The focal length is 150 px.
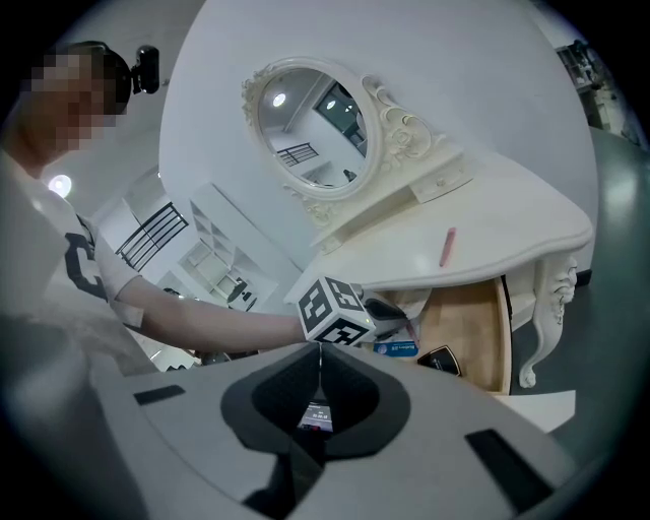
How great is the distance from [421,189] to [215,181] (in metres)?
1.551

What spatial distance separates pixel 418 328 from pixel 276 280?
1.192 meters

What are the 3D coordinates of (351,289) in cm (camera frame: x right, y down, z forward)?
(4.4, 3.3, 22.1)

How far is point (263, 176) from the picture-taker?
0.851m

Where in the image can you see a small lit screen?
(317, 414)

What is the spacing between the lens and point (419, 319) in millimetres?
317

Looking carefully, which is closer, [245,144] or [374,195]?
[374,195]

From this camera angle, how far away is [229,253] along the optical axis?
149.9 cm

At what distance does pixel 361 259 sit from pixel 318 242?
34.3 cm

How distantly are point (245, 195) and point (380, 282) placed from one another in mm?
1207

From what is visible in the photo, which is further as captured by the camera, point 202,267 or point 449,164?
point 202,267

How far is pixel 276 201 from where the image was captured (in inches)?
37.97

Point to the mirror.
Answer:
(315, 126)

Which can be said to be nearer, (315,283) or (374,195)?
(315,283)

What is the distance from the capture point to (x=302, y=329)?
23.9cm

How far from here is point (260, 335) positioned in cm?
23.4

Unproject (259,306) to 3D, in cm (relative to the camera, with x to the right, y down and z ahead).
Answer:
(-54.4, 33.8, 126.8)

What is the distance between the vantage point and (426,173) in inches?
12.88

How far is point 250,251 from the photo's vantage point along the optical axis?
124.9 centimetres
